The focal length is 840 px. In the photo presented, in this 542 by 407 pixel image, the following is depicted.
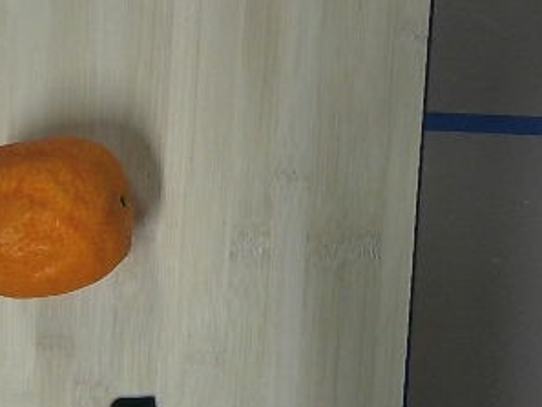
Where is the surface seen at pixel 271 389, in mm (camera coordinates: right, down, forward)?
(1, 97, 458)

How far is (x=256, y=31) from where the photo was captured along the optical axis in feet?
1.386

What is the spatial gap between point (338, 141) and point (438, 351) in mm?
128

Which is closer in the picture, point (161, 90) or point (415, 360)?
point (161, 90)

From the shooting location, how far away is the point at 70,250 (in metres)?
0.377

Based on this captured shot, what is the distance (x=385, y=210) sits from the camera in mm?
438

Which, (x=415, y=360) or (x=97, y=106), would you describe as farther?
(x=415, y=360)

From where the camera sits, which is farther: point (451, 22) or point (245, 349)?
point (245, 349)

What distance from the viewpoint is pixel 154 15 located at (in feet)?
1.387

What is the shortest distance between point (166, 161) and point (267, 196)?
2.12 inches

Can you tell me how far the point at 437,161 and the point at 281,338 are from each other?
0.123 metres

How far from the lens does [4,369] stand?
1.511 feet

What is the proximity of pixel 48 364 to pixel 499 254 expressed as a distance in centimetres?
24.2

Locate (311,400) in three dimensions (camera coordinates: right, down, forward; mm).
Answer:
(22, 103, 459)

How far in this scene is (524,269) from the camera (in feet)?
1.474

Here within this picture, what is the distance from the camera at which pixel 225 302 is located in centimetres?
44.9

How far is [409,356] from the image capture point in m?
0.461

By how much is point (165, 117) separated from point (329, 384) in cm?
16.4

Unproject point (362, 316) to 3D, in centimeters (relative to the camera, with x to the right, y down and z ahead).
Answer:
(4.8, 5.9, 44.9)

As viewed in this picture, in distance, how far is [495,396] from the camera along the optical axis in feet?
1.522

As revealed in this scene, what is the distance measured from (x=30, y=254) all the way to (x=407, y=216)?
18.5 centimetres
